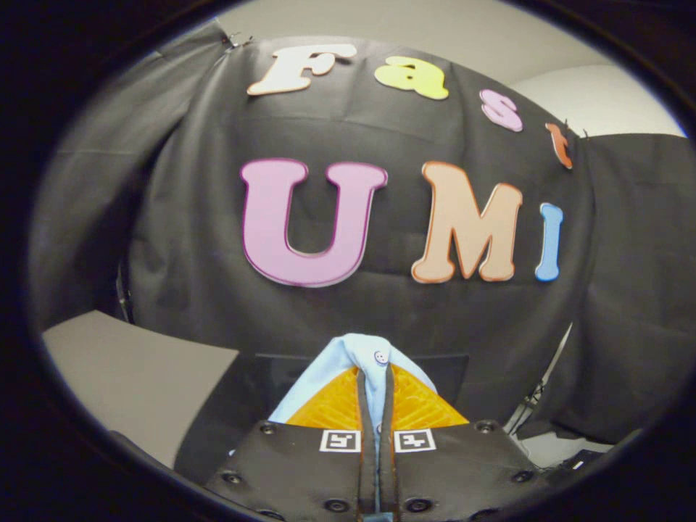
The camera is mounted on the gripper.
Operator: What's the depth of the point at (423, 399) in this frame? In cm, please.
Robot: About 8 centimetres.
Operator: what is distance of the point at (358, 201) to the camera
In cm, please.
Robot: I'd say 48 centimetres.
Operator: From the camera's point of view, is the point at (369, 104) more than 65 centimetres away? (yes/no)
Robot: No
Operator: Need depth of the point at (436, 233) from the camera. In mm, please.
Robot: Depth: 507 millimetres.
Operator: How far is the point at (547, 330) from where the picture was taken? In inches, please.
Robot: Looks like 24 inches.
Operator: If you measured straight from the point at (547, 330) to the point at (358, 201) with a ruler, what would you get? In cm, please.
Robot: Roughly 84 centimetres in a straight line.
